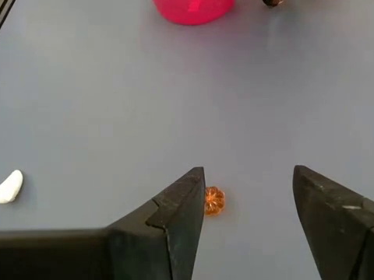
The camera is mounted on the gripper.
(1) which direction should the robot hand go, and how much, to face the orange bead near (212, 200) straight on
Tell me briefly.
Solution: 1.8 centimeters to the left and 5.9 centimeters down, roughly.
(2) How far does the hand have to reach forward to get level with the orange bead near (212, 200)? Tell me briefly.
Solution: Approx. 7.4 centimeters.
